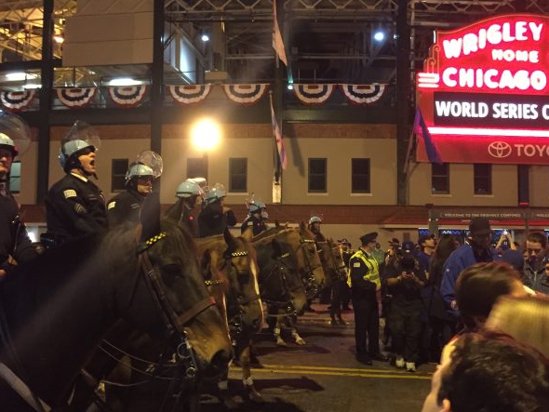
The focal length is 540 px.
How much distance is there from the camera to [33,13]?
29.8 metres

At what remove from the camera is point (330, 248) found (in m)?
13.6

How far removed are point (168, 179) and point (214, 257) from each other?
69.6ft

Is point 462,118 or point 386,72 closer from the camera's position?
point 462,118

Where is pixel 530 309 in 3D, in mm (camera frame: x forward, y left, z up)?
(2265, -1081, -435)

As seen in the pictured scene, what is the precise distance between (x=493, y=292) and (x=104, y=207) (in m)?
3.70

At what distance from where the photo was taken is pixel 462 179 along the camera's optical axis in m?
27.2

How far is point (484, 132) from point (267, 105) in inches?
412

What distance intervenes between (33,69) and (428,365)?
2695 centimetres

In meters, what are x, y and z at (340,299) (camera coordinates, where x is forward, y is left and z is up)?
(15.97, -1.94, -2.73)

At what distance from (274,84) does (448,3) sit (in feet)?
31.3

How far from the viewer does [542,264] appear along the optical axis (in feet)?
26.2

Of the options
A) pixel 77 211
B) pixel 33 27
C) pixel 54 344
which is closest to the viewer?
pixel 54 344

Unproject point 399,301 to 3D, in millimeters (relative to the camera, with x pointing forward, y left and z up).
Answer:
(10525, -2440, -1863)

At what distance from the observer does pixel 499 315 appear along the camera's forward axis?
7.67 feet

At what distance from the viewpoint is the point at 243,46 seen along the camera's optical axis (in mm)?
36459

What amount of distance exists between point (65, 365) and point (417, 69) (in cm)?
2701

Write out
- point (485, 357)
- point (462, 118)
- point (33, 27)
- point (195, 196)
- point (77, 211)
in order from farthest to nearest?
1. point (33, 27)
2. point (462, 118)
3. point (195, 196)
4. point (77, 211)
5. point (485, 357)

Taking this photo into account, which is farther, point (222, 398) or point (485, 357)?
point (222, 398)

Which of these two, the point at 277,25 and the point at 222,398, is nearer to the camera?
the point at 222,398

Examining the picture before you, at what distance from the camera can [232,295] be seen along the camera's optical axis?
7379mm

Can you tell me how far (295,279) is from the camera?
32.4 feet

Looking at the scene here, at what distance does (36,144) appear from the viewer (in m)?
28.8
